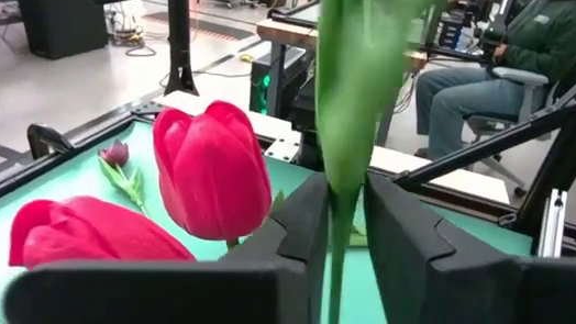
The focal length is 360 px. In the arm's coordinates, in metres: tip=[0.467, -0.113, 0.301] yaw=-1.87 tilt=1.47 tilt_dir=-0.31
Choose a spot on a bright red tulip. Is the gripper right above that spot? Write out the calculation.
Bright red tulip: pixel (216, 182)
Where the gripper would land: below the picture
Error right in the picture ≈ -0.038 m
Error up in the picture ≈ -0.008 m (measured parallel to the ground, though from here the point appears above the landing spot)
Picture right, in the arm's axes = (cos(yaw), sin(yaw)) = (cos(-1.87), sin(-1.87)) = (-0.295, -0.956)
Picture up, in the arm's axes = (-sin(yaw), cos(yaw)) = (0.956, -0.295)
Move = error right × picture right + error up × picture up = -0.038 × (-0.295, -0.956) + (-0.008) × (0.956, -0.295) = (0.004, 0.039) m
Goal = tip + move = (0.467, -0.113) + (0.004, 0.039) = (0.471, -0.074) m
Length of the move = √(0.004² + 0.039²) = 0.039 m
Lined up (within 0.02 m)? 0.039 ≥ 0.02, so no
